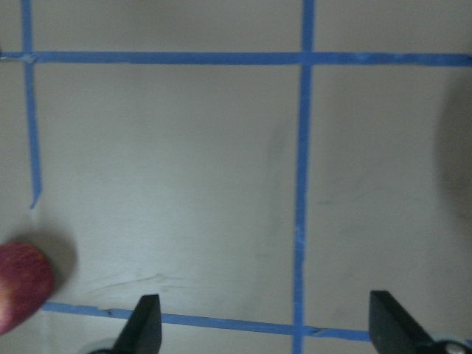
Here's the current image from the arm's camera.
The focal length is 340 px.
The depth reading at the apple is 305 mm.
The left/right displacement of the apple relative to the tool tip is 200 mm to the left.
